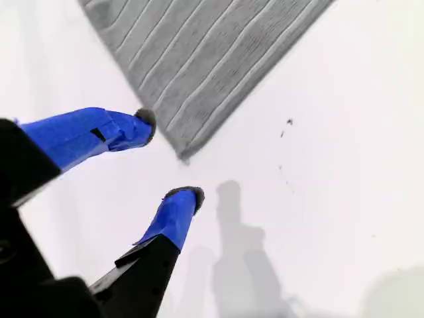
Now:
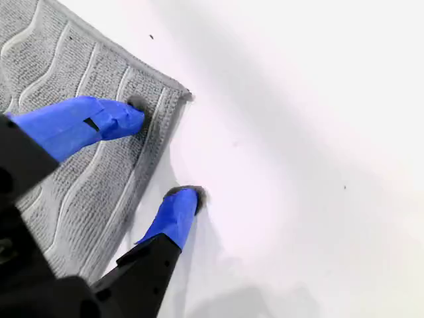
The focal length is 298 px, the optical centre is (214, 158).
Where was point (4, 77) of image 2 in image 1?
out of view
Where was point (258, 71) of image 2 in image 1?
out of view
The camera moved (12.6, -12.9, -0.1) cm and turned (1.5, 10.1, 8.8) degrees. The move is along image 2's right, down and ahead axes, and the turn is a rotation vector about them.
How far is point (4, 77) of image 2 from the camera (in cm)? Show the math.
Match in image 1: out of view, so can't triangulate
Estimated depth ≈ 15.5 cm
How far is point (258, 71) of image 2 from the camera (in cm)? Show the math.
Match in image 1: out of view, so can't triangulate
Estimated depth ≈ 13.5 cm
